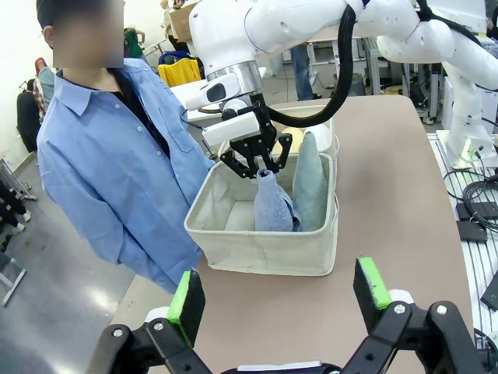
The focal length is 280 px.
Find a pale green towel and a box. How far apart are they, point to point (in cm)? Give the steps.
Pale green towel: at (311, 183), depth ≈ 53.4 cm
Box: at (264, 252), depth ≈ 51.8 cm
Offset in the image plane ≈ 15.8 cm
Depth offset = 53.4 − 51.8 = 1.6 cm
Total distance = √(offset in the image plane² + depth offset²) = √(15.8² + 1.6²) = 15.9 cm
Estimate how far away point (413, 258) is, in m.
0.494
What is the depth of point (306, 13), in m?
0.328
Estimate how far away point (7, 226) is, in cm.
274.5
